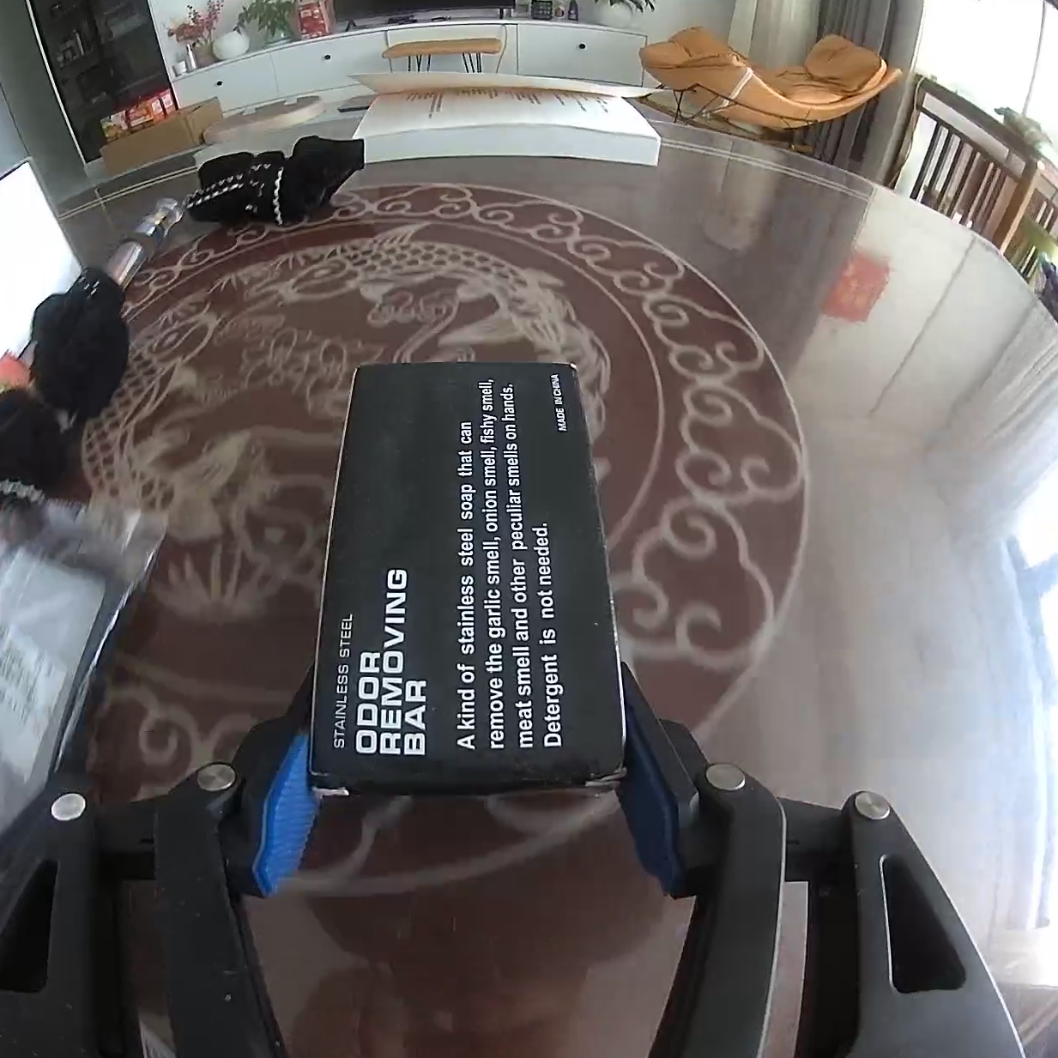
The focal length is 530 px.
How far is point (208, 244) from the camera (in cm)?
24.5
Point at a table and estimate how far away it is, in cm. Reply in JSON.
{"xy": [842, 551], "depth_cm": 13.7}
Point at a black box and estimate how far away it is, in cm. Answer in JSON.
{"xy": [468, 585], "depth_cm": 10.2}
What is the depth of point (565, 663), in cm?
9.4
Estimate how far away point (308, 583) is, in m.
0.142
